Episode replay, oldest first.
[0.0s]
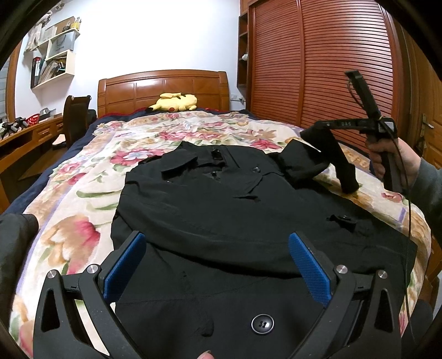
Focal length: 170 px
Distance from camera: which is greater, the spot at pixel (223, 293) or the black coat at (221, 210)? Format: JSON {"estimate": "black coat at (221, 210)"}
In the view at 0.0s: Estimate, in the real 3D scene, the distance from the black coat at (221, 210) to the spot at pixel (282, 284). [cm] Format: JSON {"estimate_cm": 15.6}
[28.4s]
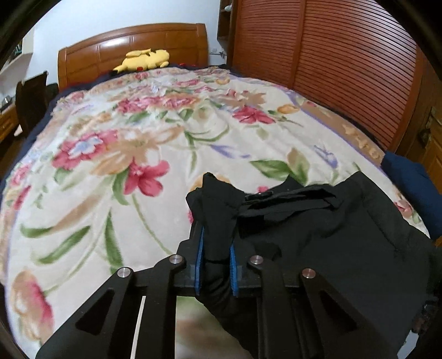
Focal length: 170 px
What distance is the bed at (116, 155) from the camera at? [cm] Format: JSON {"estimate_cm": 31.9}
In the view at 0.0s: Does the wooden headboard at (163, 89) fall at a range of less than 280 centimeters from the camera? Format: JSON {"estimate": true}
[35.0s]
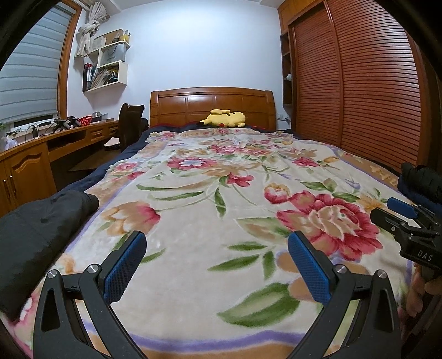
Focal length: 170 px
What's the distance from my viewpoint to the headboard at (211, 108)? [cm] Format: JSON {"estimate_cm": 166.1}
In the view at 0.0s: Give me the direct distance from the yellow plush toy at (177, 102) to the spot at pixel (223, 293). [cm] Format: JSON {"estimate_cm": 152.6}
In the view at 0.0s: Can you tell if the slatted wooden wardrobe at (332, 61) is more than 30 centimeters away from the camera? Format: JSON {"estimate": true}
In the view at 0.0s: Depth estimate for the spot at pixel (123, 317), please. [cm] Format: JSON {"estimate_cm": 11.5}
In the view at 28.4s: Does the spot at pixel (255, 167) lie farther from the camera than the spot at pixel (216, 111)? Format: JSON {"estimate": false}
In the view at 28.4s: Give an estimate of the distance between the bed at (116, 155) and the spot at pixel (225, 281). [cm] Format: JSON {"estimate_cm": 34.2}
